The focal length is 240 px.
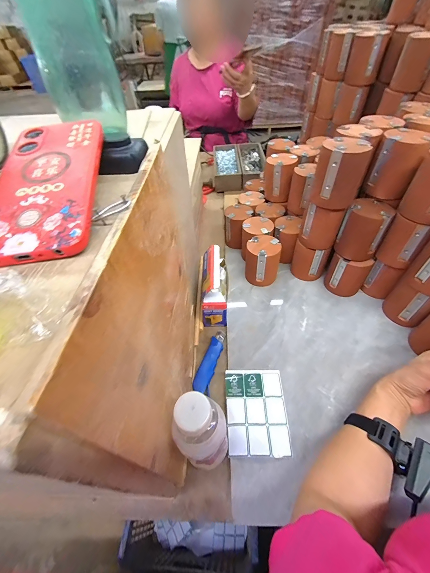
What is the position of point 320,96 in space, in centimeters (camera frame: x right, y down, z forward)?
(35.0, -62.9, 80.4)

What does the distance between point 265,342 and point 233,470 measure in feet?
0.738

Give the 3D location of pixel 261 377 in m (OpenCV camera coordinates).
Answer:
(0.087, 0.172, 0.458)

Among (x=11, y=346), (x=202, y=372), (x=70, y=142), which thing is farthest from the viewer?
(x=202, y=372)

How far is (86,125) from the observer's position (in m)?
0.232

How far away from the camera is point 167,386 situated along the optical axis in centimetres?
27.9

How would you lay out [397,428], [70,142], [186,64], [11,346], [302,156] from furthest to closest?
[186,64]
[302,156]
[397,428]
[70,142]
[11,346]

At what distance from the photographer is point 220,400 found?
45.7 cm

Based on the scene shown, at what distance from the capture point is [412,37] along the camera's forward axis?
22.44 inches

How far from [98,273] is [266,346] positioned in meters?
0.422

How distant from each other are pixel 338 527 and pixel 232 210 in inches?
24.65

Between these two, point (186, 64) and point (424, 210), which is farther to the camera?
point (186, 64)

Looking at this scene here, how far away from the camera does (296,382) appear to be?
1.469ft

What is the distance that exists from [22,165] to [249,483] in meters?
0.469

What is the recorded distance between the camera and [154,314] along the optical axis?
240 mm

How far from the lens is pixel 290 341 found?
504 millimetres

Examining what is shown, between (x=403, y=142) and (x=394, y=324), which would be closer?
(x=403, y=142)

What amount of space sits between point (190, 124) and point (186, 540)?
1.660 m

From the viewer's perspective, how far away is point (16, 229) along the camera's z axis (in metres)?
0.164

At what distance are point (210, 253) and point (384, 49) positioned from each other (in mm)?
704

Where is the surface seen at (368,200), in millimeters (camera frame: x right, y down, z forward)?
(303, -170, 481)

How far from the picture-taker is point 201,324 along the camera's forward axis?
54.0cm

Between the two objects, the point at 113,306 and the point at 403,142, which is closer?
the point at 113,306
